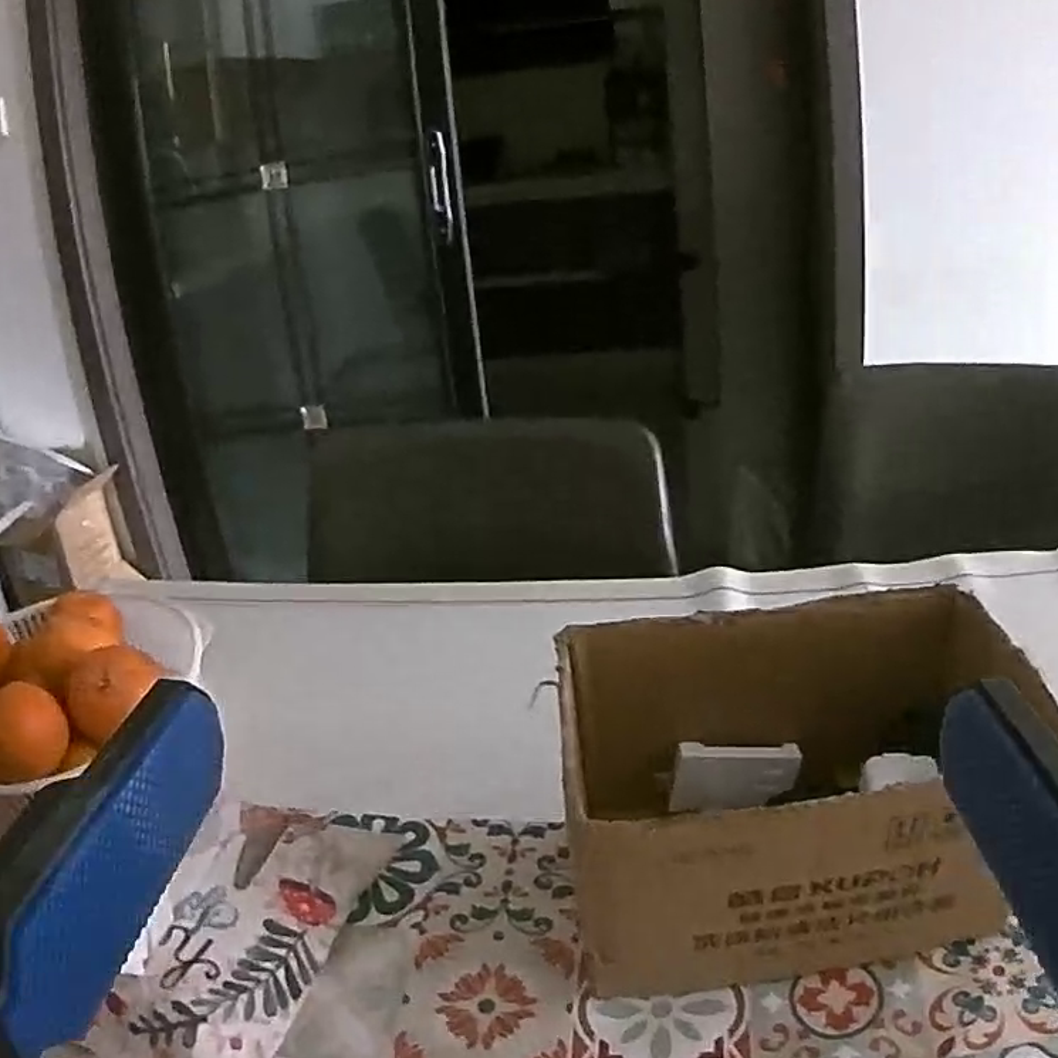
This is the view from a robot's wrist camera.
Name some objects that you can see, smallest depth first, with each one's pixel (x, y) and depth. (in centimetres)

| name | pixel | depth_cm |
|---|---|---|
| small white box | [705, 777] | 48.4 |
| orange fruit | [107, 683] | 50.0 |
| orange fruit | [48, 656] | 52.1 |
| black chair | [520, 499] | 83.8 |

